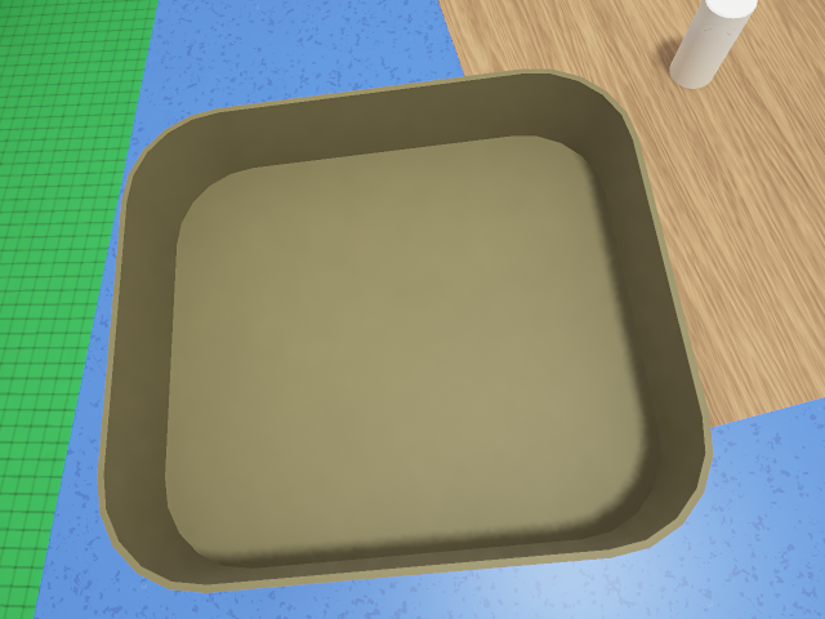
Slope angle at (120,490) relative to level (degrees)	90 degrees
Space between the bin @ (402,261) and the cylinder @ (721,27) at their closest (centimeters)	7.2 cm
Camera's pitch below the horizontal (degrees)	71 degrees
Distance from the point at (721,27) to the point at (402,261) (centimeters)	19.8 cm
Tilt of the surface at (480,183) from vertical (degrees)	90 degrees
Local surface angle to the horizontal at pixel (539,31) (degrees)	0 degrees
